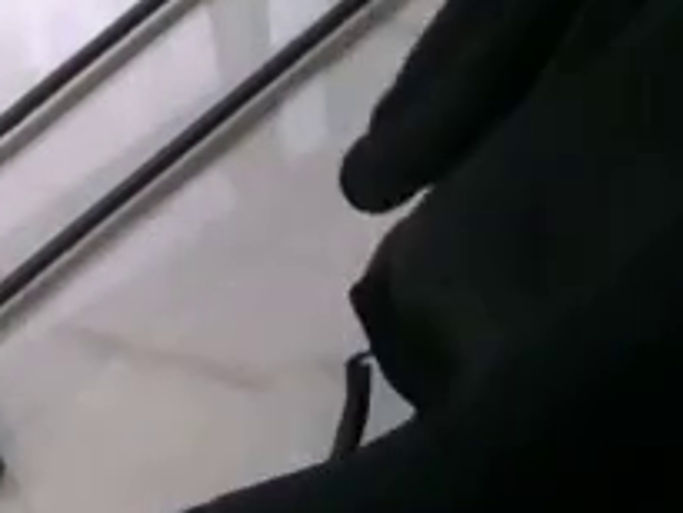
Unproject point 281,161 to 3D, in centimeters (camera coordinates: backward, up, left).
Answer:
(-107.5, 9.1, 6.3)

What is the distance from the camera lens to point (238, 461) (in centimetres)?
99.1

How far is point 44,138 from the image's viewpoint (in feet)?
3.502

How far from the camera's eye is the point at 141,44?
1.099 meters

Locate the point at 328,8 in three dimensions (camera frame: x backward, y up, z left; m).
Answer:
(-1.121, 0.248, 0.020)

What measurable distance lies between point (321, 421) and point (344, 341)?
0.076 m

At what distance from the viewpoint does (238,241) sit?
1049 mm

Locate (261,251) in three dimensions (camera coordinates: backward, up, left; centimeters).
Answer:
(-104.8, 0.4, 8.1)

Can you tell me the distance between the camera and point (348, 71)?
3.623ft

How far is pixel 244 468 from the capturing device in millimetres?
989

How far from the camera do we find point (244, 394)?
100.9 centimetres

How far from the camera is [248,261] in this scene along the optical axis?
104.4 cm

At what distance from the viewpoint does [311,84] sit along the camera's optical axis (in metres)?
1.099
